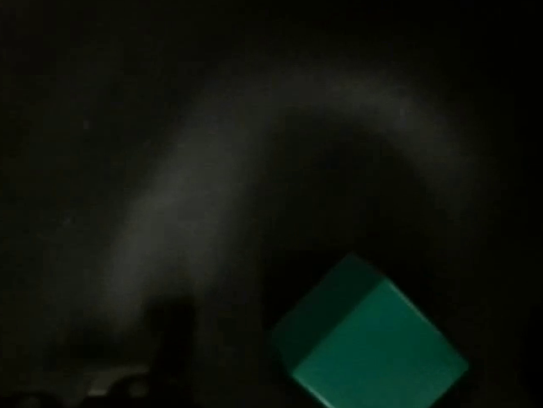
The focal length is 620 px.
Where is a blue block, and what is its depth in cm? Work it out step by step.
Pixel: (380, 366)
Opposite edges: (317, 401), (415, 305)
Apparent span = √((415 − 317)² + (401 − 305)²) = 137 px
True span ≈ 3.0 cm
Depth = focal length × true span / apparent span = 620 × 3.0 / 137 = 13.6 cm
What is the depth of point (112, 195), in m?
0.144
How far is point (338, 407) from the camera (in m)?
0.139
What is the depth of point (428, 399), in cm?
14.2
